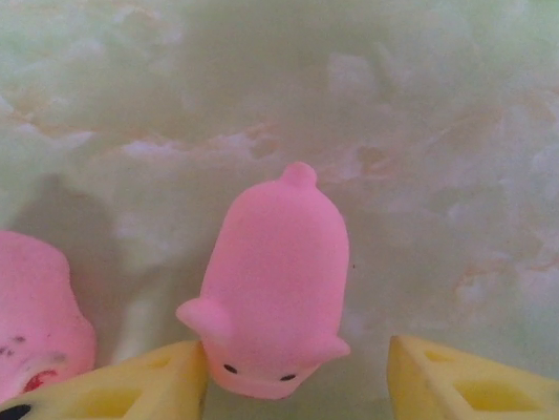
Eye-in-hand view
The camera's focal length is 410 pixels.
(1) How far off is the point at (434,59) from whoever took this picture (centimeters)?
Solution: 11.4 cm.
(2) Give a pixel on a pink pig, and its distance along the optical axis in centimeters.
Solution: (272,287), 7.8 cm
